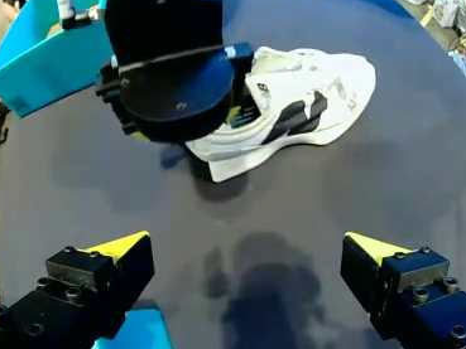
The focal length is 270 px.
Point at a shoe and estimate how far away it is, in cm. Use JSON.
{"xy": [306, 95], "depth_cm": 30.7}
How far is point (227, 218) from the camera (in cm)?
31.8
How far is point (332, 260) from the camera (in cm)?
28.2
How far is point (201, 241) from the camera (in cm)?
30.5
